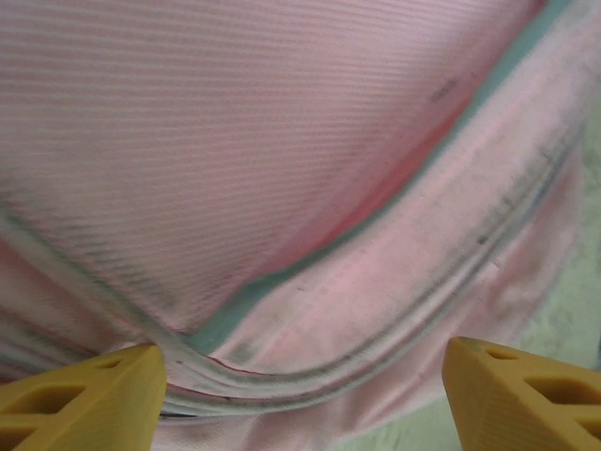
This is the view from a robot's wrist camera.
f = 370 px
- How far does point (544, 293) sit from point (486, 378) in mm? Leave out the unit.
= 320
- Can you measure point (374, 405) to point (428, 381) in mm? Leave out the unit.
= 48
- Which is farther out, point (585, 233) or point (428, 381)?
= point (585, 233)
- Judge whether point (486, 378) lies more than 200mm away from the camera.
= No
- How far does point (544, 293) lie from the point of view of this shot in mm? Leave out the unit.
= 331
